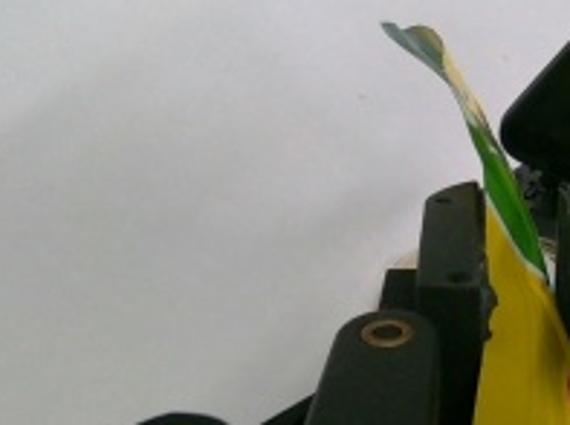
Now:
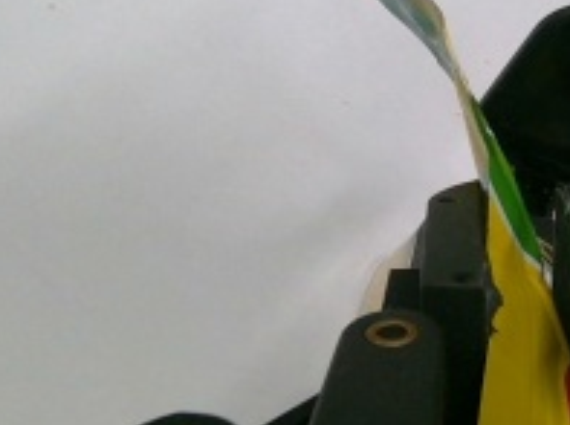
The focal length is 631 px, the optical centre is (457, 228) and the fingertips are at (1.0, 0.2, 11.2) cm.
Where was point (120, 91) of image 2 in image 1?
[130, 77]
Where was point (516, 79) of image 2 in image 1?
[554, 83]
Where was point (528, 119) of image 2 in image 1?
[559, 125]
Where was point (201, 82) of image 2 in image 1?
[213, 71]
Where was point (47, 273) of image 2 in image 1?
[52, 266]
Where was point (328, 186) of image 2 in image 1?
[341, 182]
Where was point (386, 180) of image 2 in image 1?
[399, 178]
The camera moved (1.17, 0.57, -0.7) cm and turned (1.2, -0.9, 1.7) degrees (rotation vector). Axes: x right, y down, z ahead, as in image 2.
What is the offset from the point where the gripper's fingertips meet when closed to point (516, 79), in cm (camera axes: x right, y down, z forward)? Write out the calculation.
Same point in image 1: (554, 83)
Lens distortion: small
Corrected for the turn = (554, 83) rotated by (-1.2, 0.9, -1.7) degrees = (560, 94)
Parallax in x = 560 - 516 = 44 px
Pixels from centre = 560 - 457 = 103 px
Depth = (focal length * move right - pixels from centre * move ahead) / parallax = (631 * 1.17 - 103 * (-0.7)) / 44 = (738.27 - (-72.1)) / 44 = 810.37 / 44 = 18.4 cm
Right of the camera = (x - centre x) * depth / focal length = (516 - 457) * 18.4 / 631 = 1.7 cm
Down from the camera = (y - centre y) * depth / focal length = (79 - 228) * 18.4 / 631 = -4.3 cm
Offset = (right, down, depth) - fingertips = (1.7, -4.3, 18.4) - (1.0, 0.2, 11.2) = (0.7, -4.5, 7.2) cm
If I closed now, would that point be between the fingertips? no
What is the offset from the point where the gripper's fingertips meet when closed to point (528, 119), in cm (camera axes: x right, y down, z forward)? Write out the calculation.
Same point in image 1: (559, 125)
Lens distortion: small
Corrected for the turn = (559, 125) rotated by (-1.2, 0.9, -1.7) degrees = (566, 135)
Parallax in x = 566 - 528 = 38 px
Pixels from centre = 566 - 457 = 109 px
Depth = (focal length * move right - pixels from centre * move ahead) / parallax = (631 * 1.17 - 109 * (-0.7)) / 38 = (738.27 - (-76.3)) / 38 = 814.57 / 38 = 21.4 cm
Right of the camera = (x - centre x) * depth / focal length = (528 - 457) * 21.4 / 631 = 2.4 cm
Down from the camera = (y - centre y) * depth / focal length = (119 - 228) * 21.4 / 631 = -3.7 cm
Offset = (right, down, depth) - fingertips = (2.4, -3.7, 21.4) - (1.0, 0.2, 11.2) = (1.4, -3.9, 10.2) cm
If I closed now, would that point be between the fingertips? no
